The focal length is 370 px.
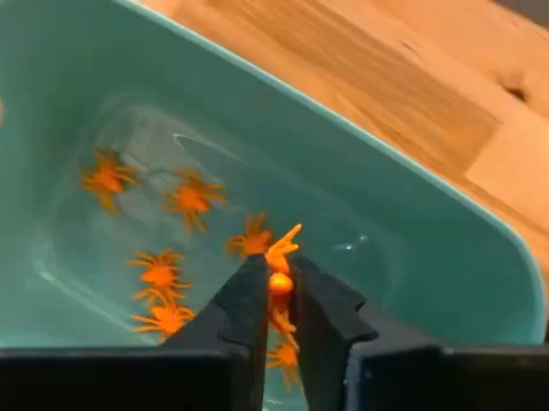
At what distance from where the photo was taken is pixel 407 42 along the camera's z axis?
19.0 centimetres

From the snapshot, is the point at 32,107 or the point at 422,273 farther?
the point at 422,273

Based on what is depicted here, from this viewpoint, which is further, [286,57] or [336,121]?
[286,57]

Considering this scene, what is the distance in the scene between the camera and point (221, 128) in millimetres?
180

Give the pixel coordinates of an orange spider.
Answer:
(280, 262)

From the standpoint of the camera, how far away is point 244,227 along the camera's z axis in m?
0.188

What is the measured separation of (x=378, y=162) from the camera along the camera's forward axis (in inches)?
4.84

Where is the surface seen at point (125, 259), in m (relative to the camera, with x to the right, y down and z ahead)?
(-0.078, 0.028, 0.187)

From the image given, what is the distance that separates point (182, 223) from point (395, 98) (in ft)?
0.409

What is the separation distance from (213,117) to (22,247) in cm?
11.7

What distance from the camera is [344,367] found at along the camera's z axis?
63mm

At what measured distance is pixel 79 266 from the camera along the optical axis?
18.7 centimetres

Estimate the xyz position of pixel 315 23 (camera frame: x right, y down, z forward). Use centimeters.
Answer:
(2.0, -9.2, 18.8)

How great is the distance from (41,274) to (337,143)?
0.540ft

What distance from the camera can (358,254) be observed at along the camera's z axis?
0.621 feet

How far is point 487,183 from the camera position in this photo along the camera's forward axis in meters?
0.195

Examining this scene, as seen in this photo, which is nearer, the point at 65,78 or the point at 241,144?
the point at 65,78

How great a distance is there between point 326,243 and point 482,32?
0.426ft
